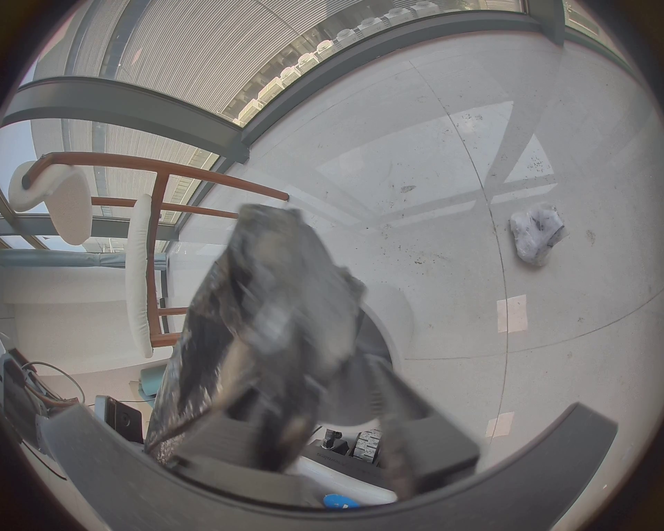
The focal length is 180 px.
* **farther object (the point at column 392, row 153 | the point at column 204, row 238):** The point at column 204, row 238.
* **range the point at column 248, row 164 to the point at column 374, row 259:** 76.0 centimetres.
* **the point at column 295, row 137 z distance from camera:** 57.5 centimetres.
